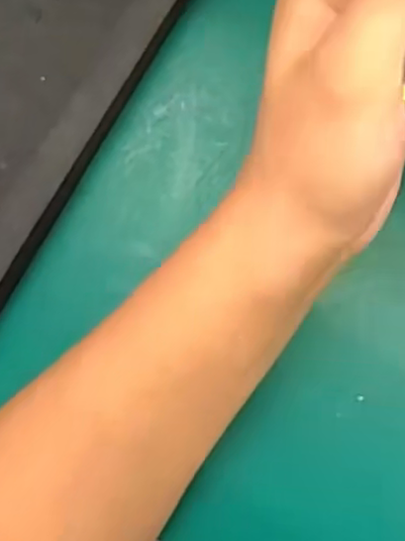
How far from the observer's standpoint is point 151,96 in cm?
33.2

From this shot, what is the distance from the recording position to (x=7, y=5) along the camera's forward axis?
0.33 metres

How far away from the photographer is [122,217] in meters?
0.33

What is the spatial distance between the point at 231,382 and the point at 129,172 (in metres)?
0.13

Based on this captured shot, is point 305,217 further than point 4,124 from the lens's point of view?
No

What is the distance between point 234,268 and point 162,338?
0.117ft

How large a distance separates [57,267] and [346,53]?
19.9 centimetres

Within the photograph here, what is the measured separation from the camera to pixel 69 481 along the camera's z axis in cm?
25.4

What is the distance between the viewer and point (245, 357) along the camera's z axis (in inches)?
9.65

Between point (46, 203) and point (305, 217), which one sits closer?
point (305, 217)

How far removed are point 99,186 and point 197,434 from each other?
0.13m

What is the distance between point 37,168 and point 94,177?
3.4 cm

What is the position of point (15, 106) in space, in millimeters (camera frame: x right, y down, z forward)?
(-90, -79, 317)

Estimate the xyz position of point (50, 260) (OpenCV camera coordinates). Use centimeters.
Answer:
(-7.3, -0.7, 33.4)

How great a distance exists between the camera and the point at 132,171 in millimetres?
333

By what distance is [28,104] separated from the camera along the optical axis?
1.037ft

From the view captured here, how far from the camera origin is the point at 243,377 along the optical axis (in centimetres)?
25.4

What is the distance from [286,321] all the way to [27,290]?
144 millimetres

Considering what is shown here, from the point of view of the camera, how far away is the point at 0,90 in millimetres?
321

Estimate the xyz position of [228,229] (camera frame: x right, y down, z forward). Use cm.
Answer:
(0.9, -1.5, 23.1)

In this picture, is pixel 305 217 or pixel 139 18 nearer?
pixel 305 217
